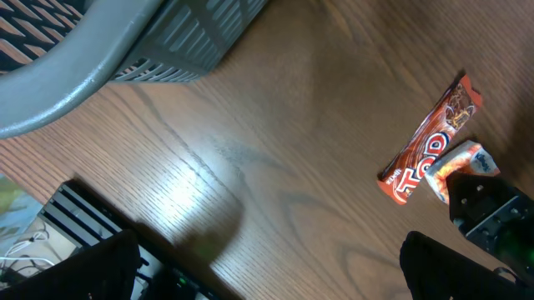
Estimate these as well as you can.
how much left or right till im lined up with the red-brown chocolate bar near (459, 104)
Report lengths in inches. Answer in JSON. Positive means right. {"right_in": 9.4}
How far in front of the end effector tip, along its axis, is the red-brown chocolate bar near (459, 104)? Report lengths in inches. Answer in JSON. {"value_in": 10.1}
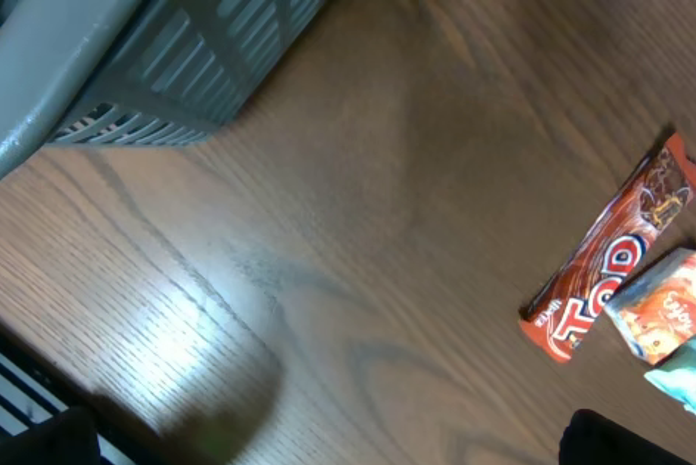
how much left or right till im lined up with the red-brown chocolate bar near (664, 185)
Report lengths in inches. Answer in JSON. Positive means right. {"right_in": 9.4}
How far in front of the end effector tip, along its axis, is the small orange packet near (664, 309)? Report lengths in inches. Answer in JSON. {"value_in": 8.5}
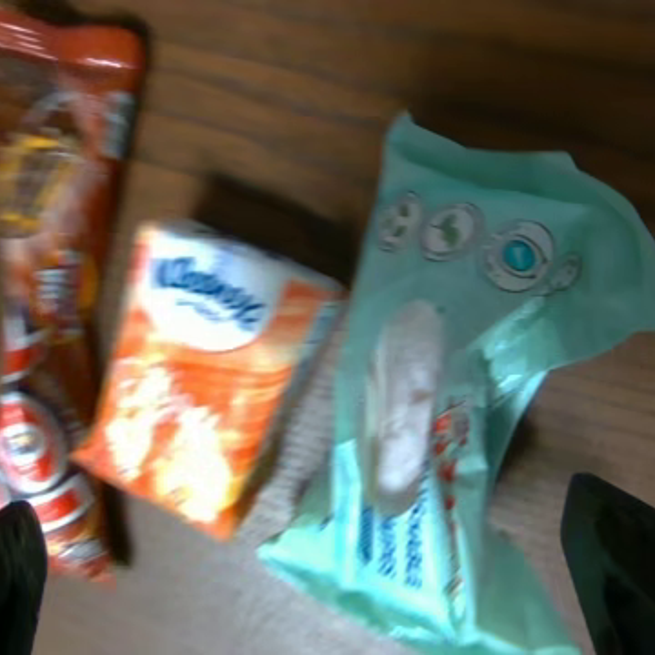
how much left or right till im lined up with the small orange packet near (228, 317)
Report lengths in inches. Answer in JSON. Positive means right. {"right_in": -0.6}
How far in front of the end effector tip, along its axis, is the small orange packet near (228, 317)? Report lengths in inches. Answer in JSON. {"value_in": 2.4}
